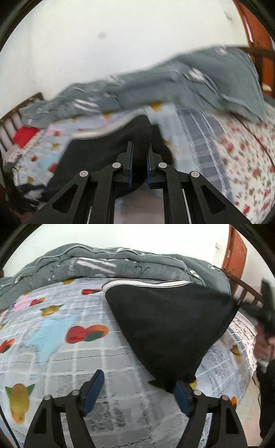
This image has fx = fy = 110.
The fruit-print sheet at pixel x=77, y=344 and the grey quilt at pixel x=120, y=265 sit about 0.389 m from each other.
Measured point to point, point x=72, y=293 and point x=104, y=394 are 0.362 m apart.
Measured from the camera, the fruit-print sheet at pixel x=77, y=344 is 0.153 m away.
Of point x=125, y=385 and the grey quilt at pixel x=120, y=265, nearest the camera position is point x=125, y=385.
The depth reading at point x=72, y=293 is 0.302 m.
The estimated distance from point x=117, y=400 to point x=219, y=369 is 0.201 m.
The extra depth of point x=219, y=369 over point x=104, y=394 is 0.054 m.
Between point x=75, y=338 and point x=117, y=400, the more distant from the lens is point x=75, y=338.
